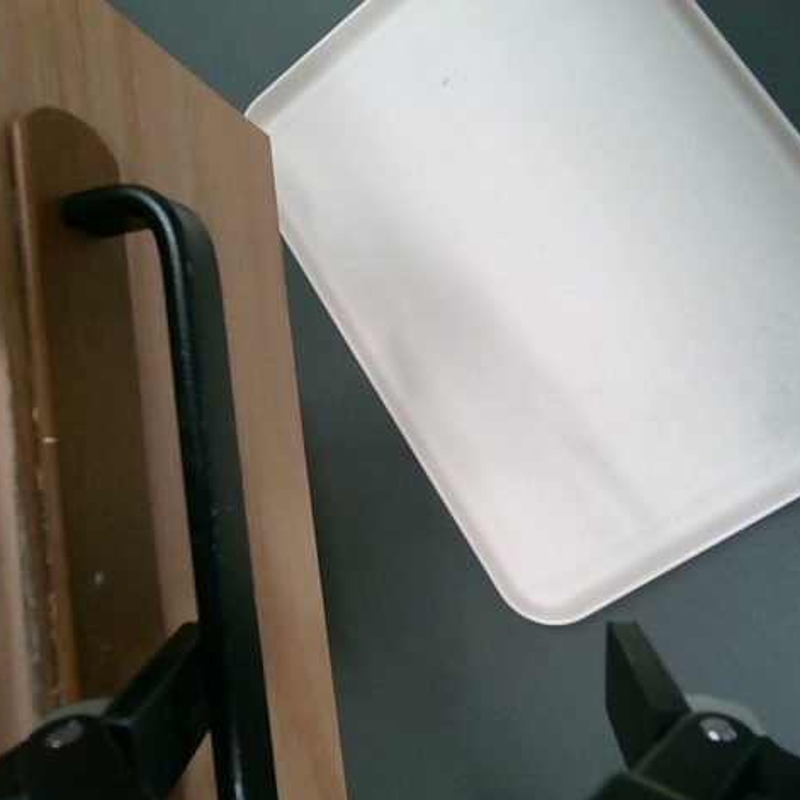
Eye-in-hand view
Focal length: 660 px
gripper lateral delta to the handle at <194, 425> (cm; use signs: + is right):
-4.4
